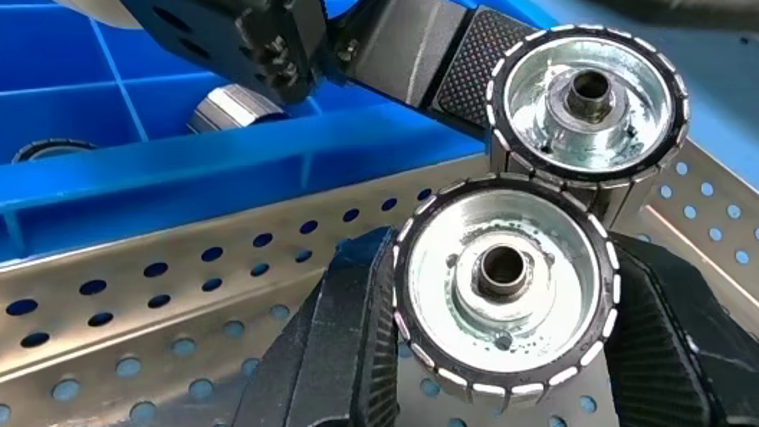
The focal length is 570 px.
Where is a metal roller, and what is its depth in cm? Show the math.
Location: (588, 105)
Opposite edges: (495, 70), (675, 158)
Span in pixels = sqrt((675 - 495)^2 + (158 - 70)^2) = 200 px
True span ≈ 3.3 cm
Depth = focal length * true span / span in pixels = 570 * 3.3 / 200 = 9.4 cm
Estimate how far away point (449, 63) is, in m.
0.124
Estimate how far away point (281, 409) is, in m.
0.060
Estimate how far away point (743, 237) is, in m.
0.247
